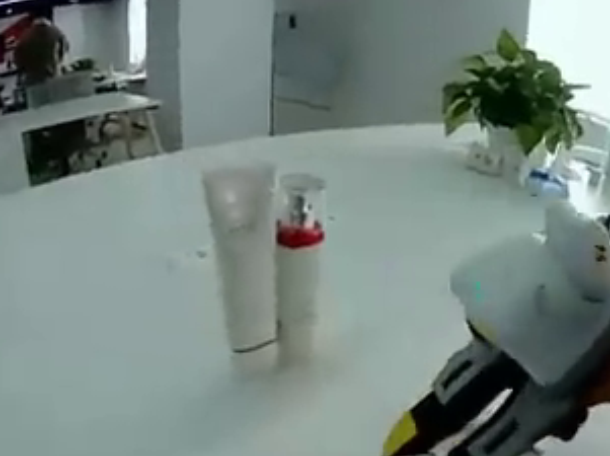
Input: Checking: how far is the spot at (x=386, y=384) from my camera right now? (Unit: cm) Number only.
Output: 35.4
Input: Let me know the depth of the spot at (x=440, y=319). (Unit: cm) Number only.
Output: 44.5
Input: Report the point-to-point distance between the spot at (x=574, y=63) and the spot at (x=386, y=384). (Unit: cm) Number only.
Output: 235.2
Input: quick check: the spot at (x=282, y=317) or the spot at (x=574, y=63) closer to cam?
Output: spot at (x=282, y=317)
Input: How far do you reckon the spot at (x=483, y=191) is from the spot at (x=61, y=386)? (Unit: cm) Number only.
Output: 85.1
Input: Which is closest to the camera between the spot at (x=61, y=386) and the spot at (x=483, y=191)?
Output: spot at (x=61, y=386)
